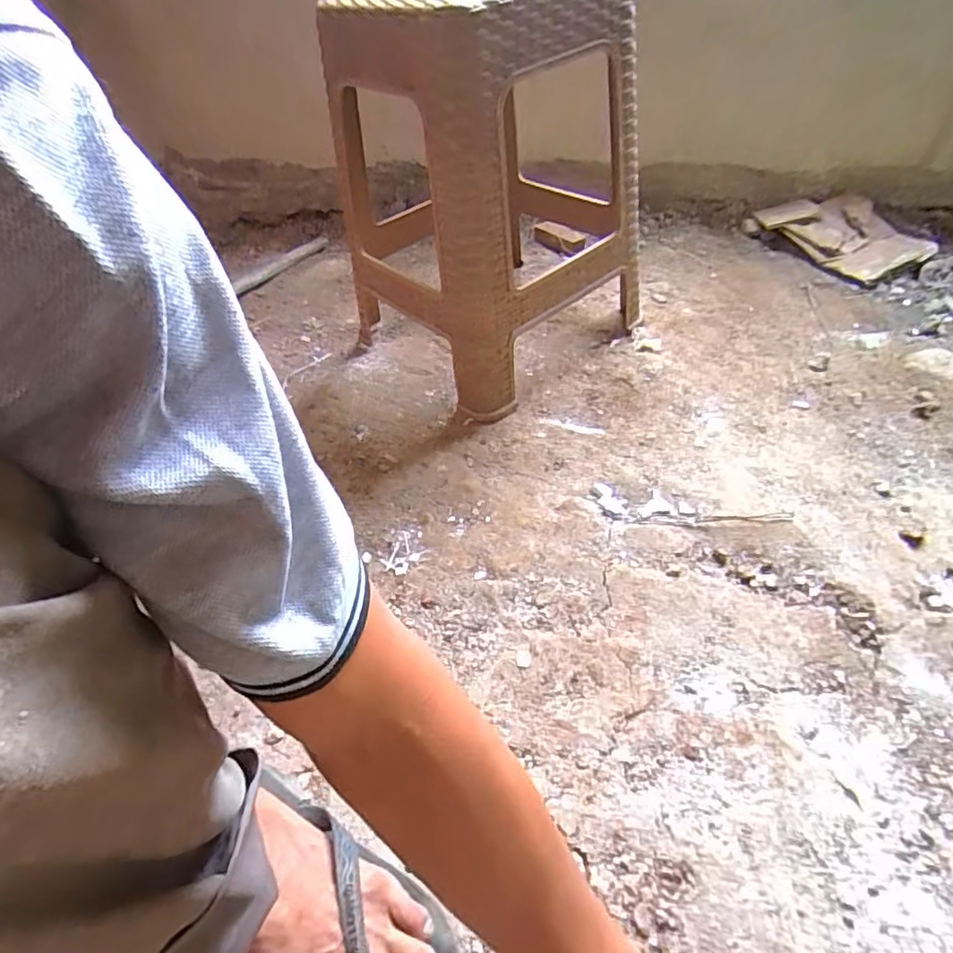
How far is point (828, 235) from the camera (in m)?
1.059
